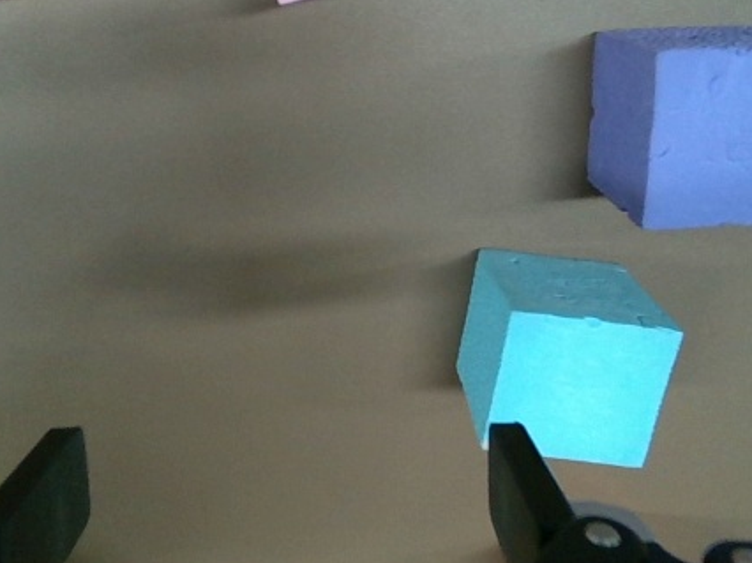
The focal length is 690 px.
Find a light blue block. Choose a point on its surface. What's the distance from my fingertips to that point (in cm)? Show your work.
Where the fingertips would meet: pixel (288, 435), depth: about 16.4 cm
Light blue block: pixel (569, 355), depth: about 23.9 cm
Forward = object depth - fingertip depth = 23.9 - 16.4 = 7.5 cm
Right of the fingertips: about 9.4 cm
Down from the fingertips: about 0.0 cm
Distance = sqrt(forward^2 + right^2 + down^2) = sqrt(7.5^2 + 9.4^2 + 0.0^2) = 12.0 cm
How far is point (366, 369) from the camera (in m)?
0.309
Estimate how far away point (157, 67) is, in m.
0.271
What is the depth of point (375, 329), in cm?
30.3
